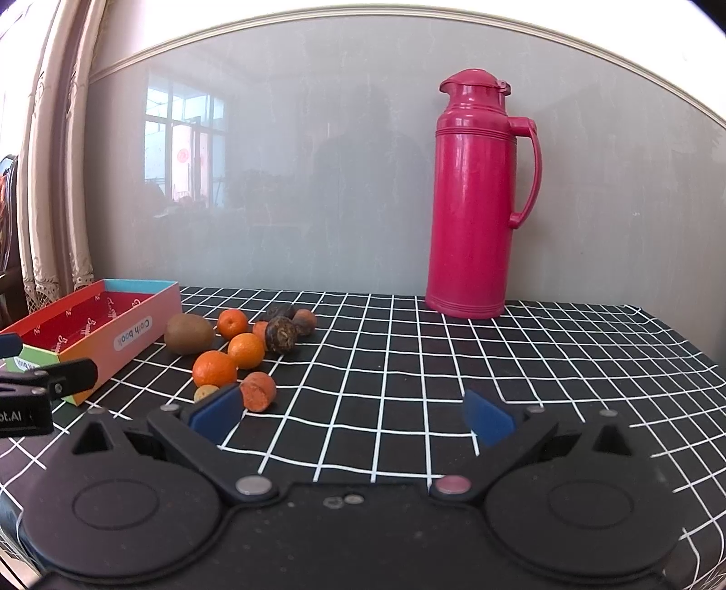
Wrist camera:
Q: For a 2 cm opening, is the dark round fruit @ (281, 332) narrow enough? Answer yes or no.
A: No.
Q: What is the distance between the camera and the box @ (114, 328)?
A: 295 mm.
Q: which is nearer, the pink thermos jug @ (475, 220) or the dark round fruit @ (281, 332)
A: The dark round fruit.
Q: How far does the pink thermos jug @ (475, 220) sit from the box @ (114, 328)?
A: 476 mm.
